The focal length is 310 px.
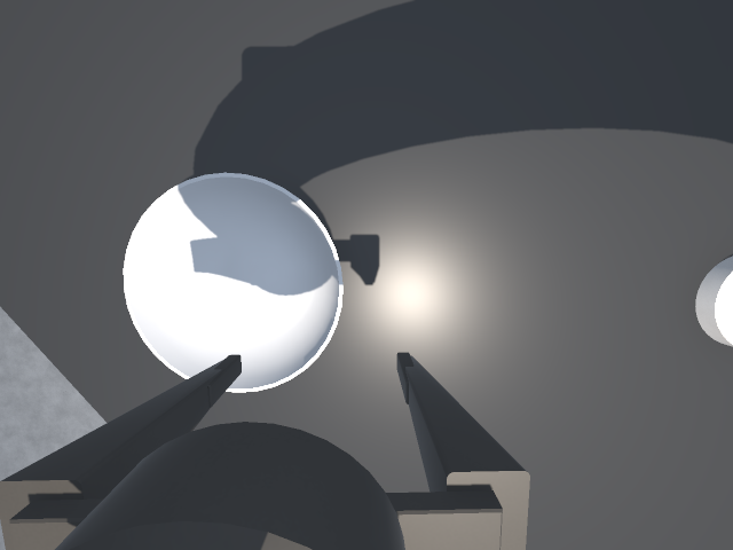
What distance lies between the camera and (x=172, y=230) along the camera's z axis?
26.5 cm

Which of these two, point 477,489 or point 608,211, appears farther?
point 608,211

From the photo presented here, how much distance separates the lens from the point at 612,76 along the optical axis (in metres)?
0.274

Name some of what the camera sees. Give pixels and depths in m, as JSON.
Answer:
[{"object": "bowl", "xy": [233, 280], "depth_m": 0.302}]

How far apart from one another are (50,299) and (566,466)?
1.797 ft

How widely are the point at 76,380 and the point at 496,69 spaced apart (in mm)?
508

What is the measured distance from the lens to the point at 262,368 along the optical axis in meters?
0.275

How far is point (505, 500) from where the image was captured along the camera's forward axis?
0.076m

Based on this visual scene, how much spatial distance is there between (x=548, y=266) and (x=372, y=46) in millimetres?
256

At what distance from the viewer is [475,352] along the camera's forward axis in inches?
12.12

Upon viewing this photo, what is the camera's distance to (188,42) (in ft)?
0.919

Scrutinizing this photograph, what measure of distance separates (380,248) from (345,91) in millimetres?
144

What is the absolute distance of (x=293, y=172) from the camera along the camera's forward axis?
0.291 m

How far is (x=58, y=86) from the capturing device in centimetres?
28.8

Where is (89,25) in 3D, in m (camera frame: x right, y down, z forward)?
(-0.248, -0.223, 0.281)

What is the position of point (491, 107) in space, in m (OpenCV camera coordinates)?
(0.112, -0.150, 0.280)

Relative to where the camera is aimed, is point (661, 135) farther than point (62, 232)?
No
